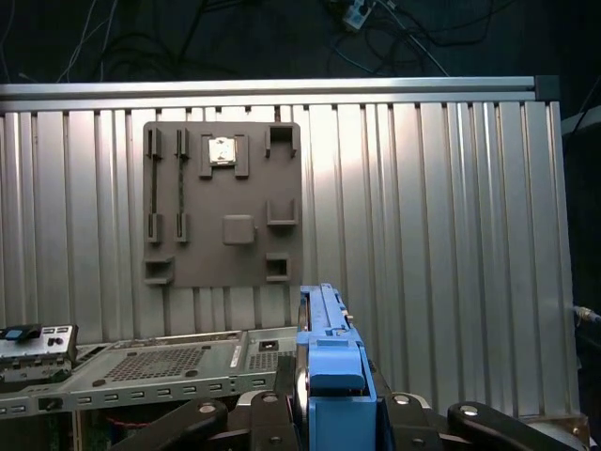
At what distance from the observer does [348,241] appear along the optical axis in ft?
1.676

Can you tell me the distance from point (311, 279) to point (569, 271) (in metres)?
0.376

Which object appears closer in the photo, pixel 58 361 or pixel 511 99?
pixel 58 361

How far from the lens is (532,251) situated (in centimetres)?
53.0

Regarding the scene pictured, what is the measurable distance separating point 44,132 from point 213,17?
3.508ft

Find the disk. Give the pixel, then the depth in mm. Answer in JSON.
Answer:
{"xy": [327, 361], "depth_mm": 116}

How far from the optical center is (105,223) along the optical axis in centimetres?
48.5

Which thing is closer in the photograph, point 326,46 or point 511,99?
point 511,99

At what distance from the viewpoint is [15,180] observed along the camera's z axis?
47.6cm

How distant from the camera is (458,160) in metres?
0.527

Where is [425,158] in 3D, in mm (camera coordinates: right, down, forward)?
(177, -101, 523)

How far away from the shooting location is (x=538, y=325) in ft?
1.726

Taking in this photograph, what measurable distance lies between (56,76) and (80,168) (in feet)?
3.618

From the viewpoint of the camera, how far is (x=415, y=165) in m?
0.522

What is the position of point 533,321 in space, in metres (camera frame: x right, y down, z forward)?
(0.334, 0.131, 0.526)

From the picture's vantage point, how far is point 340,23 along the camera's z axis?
137.6cm

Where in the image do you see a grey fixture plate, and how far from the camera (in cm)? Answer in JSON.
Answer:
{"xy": [221, 203], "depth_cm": 48.8}

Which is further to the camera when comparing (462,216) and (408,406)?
(462,216)

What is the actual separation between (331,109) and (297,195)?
0.432 feet
